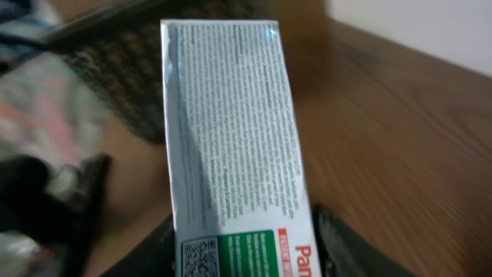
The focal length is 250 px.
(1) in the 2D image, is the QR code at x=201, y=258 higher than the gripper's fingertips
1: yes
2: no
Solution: 2
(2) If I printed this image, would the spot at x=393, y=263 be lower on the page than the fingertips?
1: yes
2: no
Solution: 1
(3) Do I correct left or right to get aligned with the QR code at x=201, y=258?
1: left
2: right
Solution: 1
